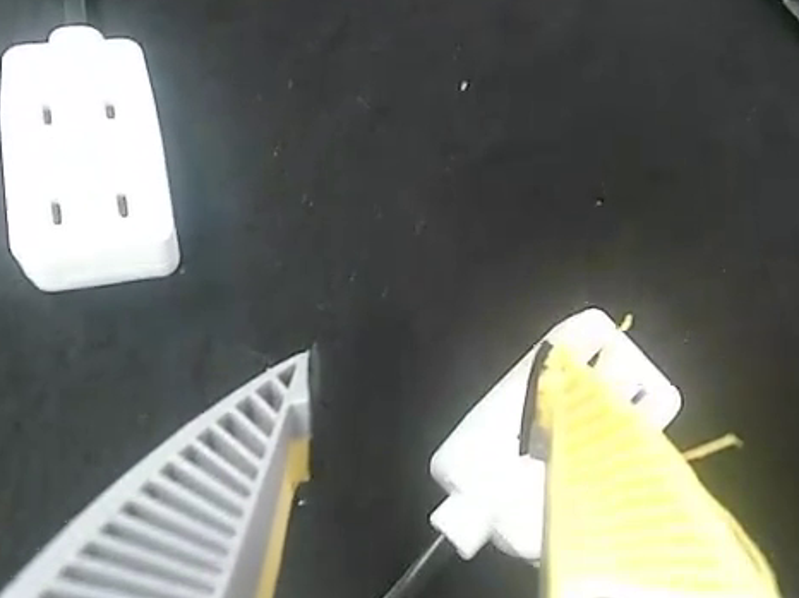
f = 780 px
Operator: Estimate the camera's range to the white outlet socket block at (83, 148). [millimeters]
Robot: 159 mm
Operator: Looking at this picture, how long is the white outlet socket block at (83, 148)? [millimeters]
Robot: 58 mm
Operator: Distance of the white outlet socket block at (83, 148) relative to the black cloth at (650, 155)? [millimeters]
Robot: 152 mm
